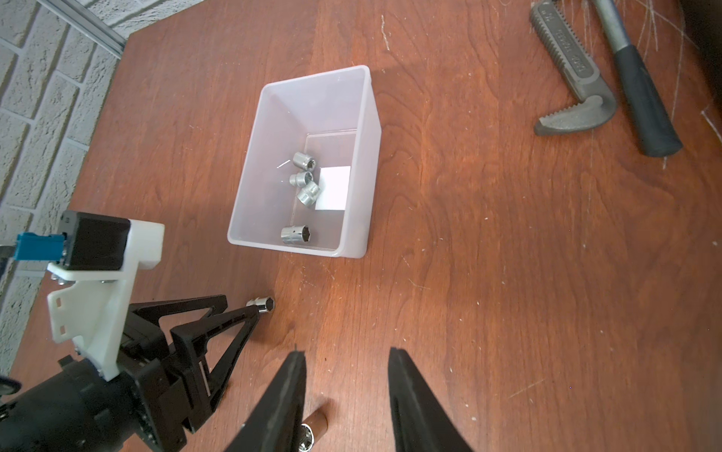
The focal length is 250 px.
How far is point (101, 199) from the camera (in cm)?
47.4
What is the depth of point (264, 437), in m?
0.057
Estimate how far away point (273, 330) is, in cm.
26.0
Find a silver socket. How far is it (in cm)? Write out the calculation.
Pixel: (294, 234)
Opposite edges: (281, 235), (309, 234)
Apparent size = √((309 − 281)² + (235 − 234)²) = 28 px
Actual size ≈ 2.9 cm
Depth = focal length × actual size / apparent size = 250 × 2.9 / 28 = 25.9 cm
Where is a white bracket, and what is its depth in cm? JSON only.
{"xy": [88, 308], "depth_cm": 15.3}
